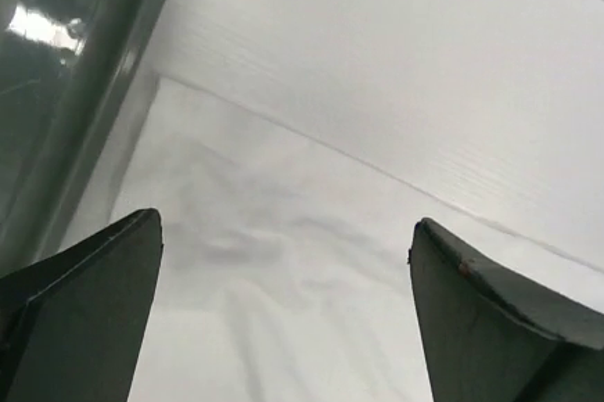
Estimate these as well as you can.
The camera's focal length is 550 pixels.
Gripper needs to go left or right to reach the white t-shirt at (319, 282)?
right
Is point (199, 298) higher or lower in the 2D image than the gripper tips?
lower
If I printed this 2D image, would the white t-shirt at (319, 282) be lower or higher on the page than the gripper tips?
lower
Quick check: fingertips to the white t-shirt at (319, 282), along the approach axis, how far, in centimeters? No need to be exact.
7 centimeters
